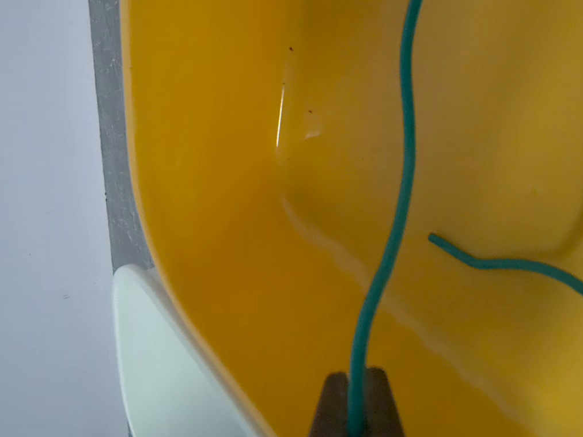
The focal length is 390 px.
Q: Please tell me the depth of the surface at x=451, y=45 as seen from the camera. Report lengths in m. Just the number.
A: 0.109
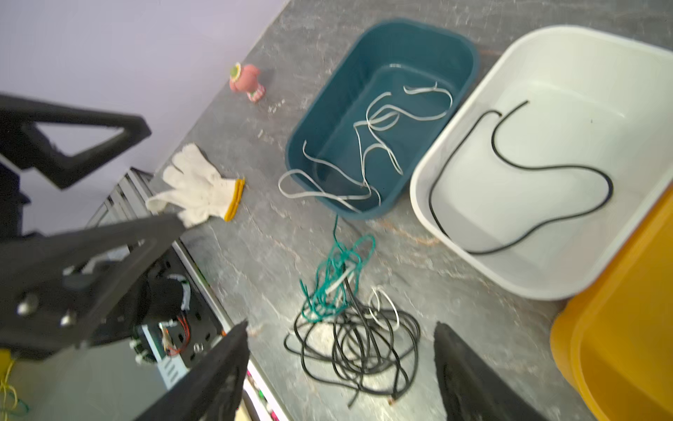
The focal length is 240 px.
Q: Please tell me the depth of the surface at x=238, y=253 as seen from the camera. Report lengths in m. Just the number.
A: 0.377
